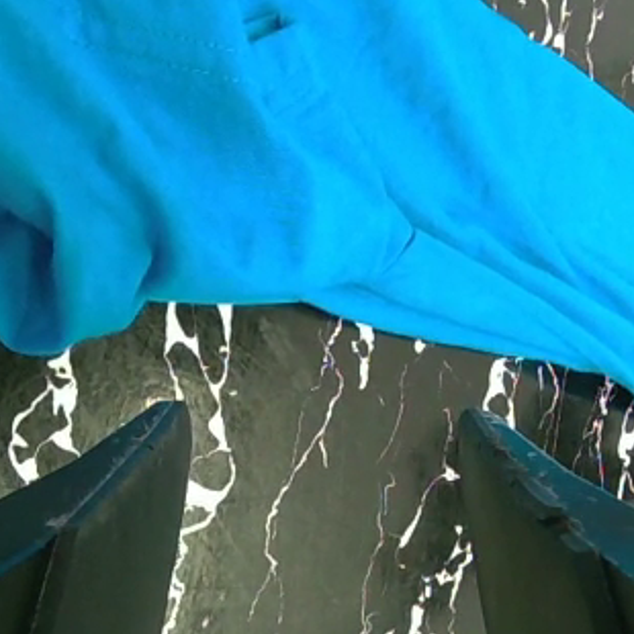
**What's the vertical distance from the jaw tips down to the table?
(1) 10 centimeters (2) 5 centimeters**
(1)

